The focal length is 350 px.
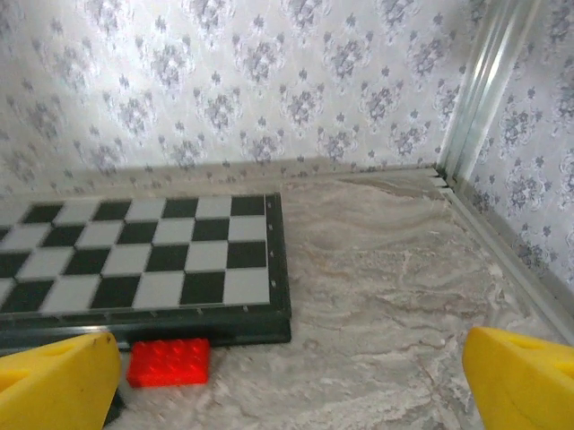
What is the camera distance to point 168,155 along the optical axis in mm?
518

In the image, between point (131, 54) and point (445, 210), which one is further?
point (445, 210)

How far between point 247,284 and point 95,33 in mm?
347

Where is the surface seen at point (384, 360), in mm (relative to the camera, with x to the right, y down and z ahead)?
(86, 130, 313)

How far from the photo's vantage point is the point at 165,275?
0.334 m

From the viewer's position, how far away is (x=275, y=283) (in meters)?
0.327

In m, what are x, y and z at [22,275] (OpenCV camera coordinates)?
(-0.254, 0.057, 0.331)

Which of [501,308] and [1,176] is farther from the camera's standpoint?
[1,176]

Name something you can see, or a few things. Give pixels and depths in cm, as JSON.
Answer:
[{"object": "red block", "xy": [169, 361], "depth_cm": 28.7}, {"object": "checkerboard", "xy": [143, 260], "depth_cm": 34.8}]

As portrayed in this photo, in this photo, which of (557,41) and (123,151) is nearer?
(557,41)

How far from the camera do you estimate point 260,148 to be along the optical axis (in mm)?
532

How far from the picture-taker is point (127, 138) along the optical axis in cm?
49.2

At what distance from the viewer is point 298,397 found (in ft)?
0.943

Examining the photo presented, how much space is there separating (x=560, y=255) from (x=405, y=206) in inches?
7.42

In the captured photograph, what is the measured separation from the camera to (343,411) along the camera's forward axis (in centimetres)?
27.9

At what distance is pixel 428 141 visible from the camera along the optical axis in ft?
1.862

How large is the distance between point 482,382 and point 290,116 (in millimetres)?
461

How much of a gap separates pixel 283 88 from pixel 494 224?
369 mm
